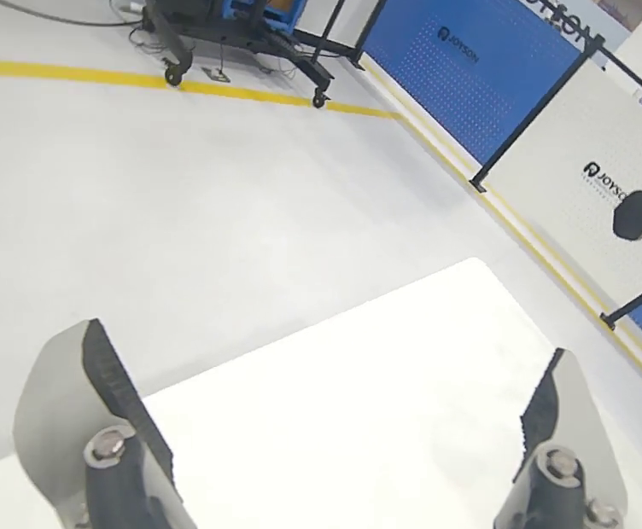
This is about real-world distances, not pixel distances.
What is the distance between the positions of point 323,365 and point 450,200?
255.5cm

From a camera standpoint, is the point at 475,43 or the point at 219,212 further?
the point at 475,43

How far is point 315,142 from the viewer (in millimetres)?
2318

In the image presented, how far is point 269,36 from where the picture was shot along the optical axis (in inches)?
97.27

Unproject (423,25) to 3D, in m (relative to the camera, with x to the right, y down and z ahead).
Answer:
(0.786, -1.827, 3.357)

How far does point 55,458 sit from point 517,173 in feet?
11.395

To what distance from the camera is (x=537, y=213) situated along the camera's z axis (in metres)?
3.056

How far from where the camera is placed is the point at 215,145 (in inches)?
71.75

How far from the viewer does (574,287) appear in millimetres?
2867

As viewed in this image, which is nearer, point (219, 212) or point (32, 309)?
point (32, 309)

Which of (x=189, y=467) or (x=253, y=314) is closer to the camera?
(x=189, y=467)

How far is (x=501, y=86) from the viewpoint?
3061 mm

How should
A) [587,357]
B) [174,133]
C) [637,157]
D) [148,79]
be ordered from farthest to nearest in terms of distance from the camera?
[637,157] > [587,357] > [148,79] > [174,133]

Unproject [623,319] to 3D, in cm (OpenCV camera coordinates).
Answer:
(220.1, 37.8, 277.8)

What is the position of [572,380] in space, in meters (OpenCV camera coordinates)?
(0.065, 0.030, 0.098)

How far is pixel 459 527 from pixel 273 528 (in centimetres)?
21.7

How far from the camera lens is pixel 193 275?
4.172ft

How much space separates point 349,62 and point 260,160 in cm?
223.0

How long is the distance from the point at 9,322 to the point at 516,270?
2.556 m

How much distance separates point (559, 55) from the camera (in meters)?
2.779

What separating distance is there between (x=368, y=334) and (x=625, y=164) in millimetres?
2935

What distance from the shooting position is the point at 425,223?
92.88 inches

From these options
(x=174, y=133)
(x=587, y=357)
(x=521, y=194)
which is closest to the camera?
(x=174, y=133)
